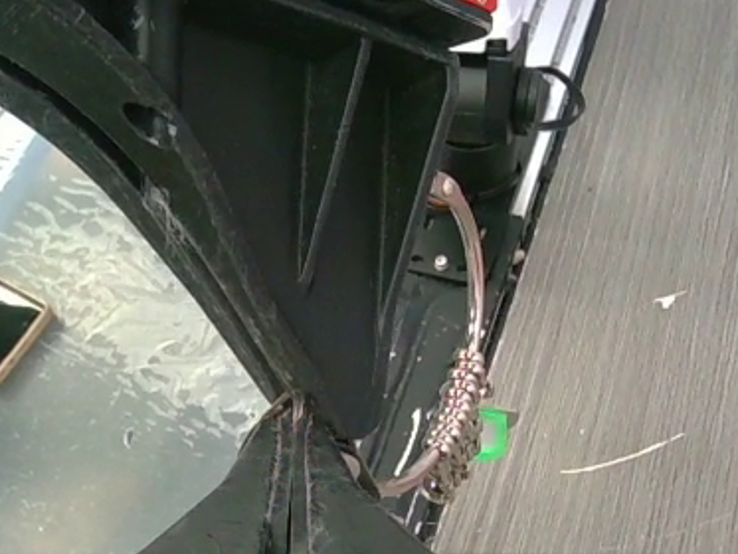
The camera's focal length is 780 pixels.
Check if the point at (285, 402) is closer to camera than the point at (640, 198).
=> yes
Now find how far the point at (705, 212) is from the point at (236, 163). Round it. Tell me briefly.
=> I'd say 51 centimeters.
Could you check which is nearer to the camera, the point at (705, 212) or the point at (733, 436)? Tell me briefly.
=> Going with the point at (733, 436).
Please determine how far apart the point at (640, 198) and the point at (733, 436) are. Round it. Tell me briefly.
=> The distance is about 19 centimeters.
